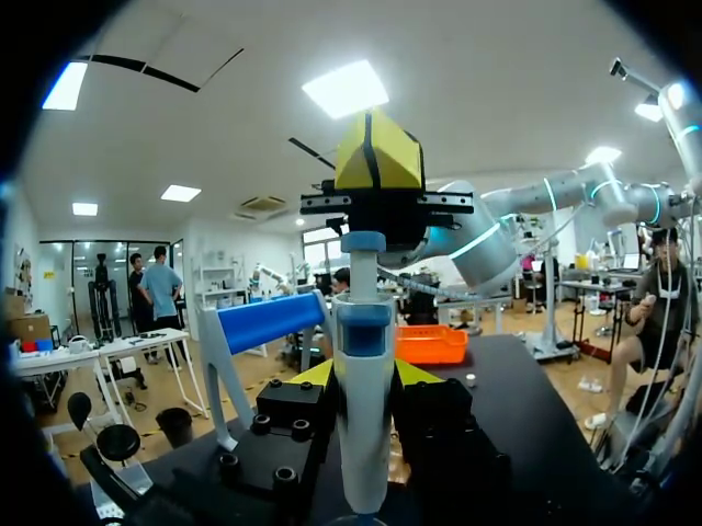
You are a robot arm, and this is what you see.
farther-by pixel [230, 248] vs the pipette near [361, 438] = 4.53 metres.
range to pixel [504, 430] = 0.29 metres.
pixel [205, 375] z distance from camera = 0.27 metres.
nearest to cam (pixel [508, 157]|pixel [318, 99]) = Pixel [318, 99].
viewer distance to pixel [253, 107] = 1.57 metres.
distance camera to pixel [423, 110] = 1.93 metres.
